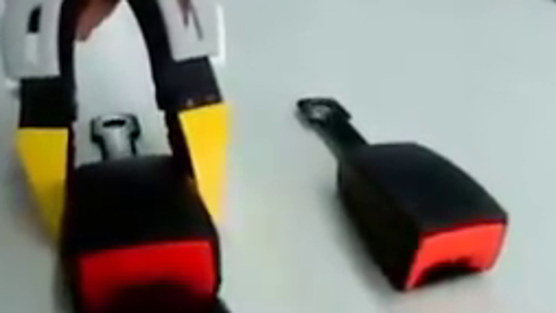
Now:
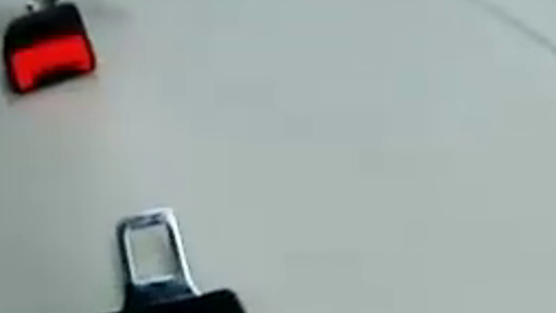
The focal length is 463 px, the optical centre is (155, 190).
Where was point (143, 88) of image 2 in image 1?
[542, 301]
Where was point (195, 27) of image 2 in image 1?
[543, 207]
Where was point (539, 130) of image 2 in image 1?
out of view
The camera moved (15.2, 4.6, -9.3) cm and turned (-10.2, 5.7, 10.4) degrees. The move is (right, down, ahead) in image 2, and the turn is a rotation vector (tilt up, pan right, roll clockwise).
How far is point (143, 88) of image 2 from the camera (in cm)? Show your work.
Match in image 1: (542, 301)
Lens distortion: too large to triangulate
Depth by eye ≈ 24.6 cm
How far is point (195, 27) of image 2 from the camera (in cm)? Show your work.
Match in image 1: (543, 207)
Lens distortion: too large to triangulate
Depth by eye ≈ 28.5 cm
